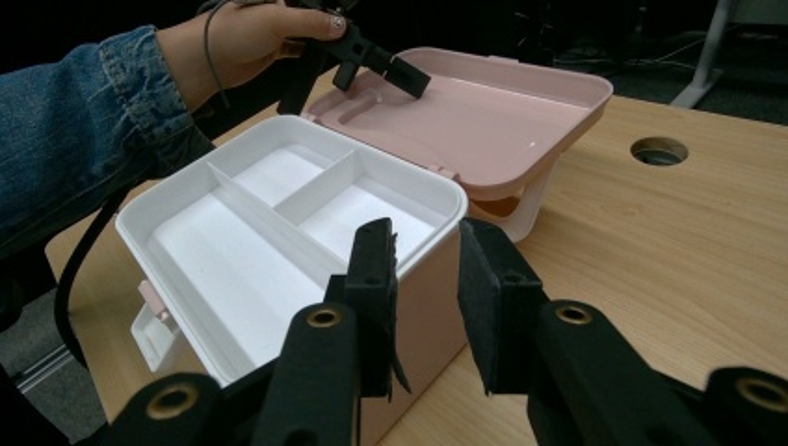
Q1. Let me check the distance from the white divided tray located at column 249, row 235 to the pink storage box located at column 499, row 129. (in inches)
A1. 8.4

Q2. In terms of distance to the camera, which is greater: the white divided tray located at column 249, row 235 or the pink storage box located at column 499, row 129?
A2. pink storage box

